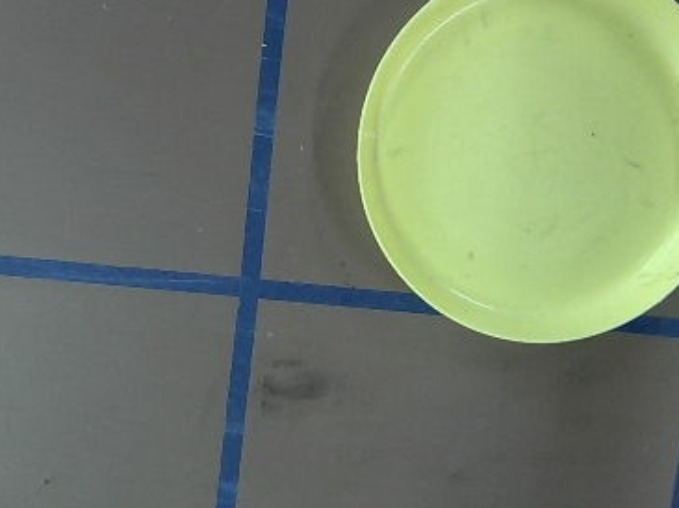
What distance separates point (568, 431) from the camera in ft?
1.51

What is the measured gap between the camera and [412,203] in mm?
429

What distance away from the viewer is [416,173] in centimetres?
42.7

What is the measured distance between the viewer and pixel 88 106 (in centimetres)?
40.5

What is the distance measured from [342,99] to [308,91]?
1.7 centimetres

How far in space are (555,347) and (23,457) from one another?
0.28 meters

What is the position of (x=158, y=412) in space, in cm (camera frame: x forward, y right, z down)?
(42.8, -9.1, 8.0)

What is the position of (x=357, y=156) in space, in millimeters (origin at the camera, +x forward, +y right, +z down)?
(413, 8, -47)

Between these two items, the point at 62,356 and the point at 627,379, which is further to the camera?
the point at 627,379

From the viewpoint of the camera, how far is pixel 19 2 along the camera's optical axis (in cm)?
39.5

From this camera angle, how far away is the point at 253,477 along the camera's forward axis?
439 millimetres

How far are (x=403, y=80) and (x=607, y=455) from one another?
0.22 m

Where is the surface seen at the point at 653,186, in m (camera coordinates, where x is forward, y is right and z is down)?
(0.444, 0.155, -0.034)

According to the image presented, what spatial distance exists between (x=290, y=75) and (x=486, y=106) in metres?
0.10

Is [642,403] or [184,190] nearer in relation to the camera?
[184,190]

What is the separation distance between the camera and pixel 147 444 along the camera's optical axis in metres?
0.43

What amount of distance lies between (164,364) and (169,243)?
0.06m

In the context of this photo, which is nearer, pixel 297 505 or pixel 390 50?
pixel 390 50

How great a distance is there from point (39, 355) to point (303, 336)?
0.13 meters

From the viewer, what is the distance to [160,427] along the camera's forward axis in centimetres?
42.9

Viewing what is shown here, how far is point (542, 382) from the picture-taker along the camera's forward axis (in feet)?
1.49
